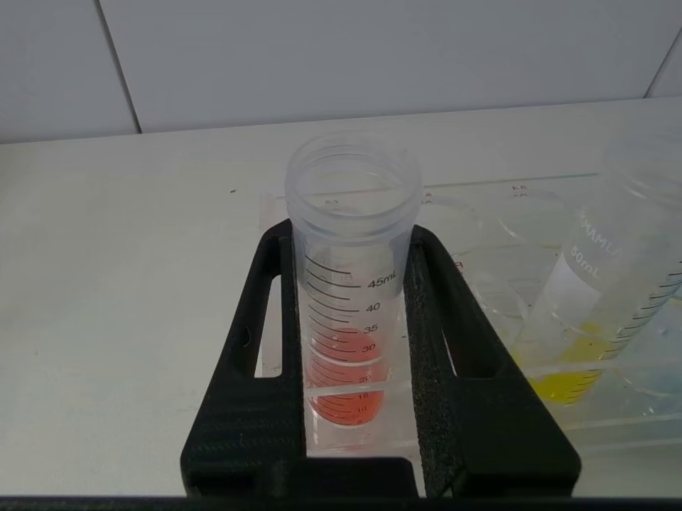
**If I'm looking through this camera, how far away is pixel 431,218? Round it. Don't use digits.**
Twenty-eight centimetres.

**Figure out the depth difference between pixel 628,131 and the closer pixel 465,477
Round it. Don't use digits.**
Twenty-eight centimetres.

**Pixel 185,246: more than 40 centimetres from the lens or not?**
Nope.

**How far back is pixel 151,106 relative to pixel 639,289, as seen by the camera? Round it. Don't use digits.**
Twenty-one centimetres.

**Depth of pixel 155,355 from the viewer? Round it. Don't use digits.**
Twenty-one centimetres.

**How far apart are pixel 151,106 and pixel 155,355 in real space, point to point? Round it. Don't use digits.**
Twenty centimetres.

